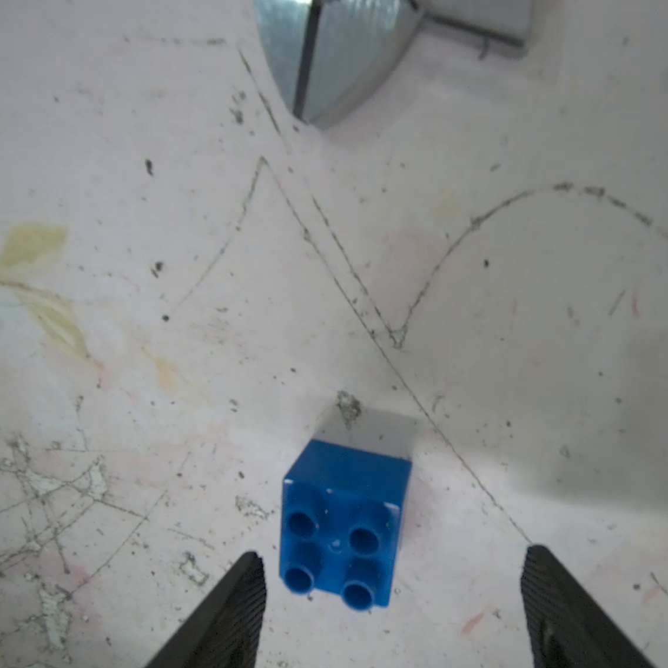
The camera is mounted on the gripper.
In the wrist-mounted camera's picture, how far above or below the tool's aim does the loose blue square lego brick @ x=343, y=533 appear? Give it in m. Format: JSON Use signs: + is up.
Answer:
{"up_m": 0.004}
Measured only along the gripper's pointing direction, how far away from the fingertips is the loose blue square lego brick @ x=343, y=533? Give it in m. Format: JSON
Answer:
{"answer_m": 0.007}
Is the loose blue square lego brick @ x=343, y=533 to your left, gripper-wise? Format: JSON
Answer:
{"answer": true}
